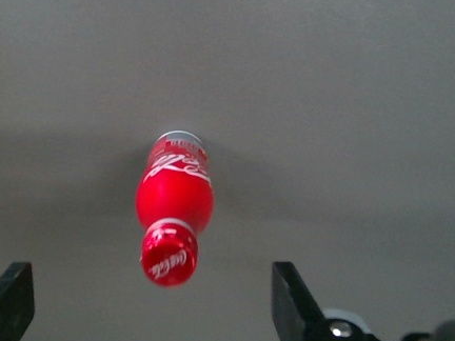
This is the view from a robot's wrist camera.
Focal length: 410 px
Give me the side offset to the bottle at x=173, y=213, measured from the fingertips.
right: 0.4 in

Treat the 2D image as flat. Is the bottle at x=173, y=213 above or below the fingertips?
above

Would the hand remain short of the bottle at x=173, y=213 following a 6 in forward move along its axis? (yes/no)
no

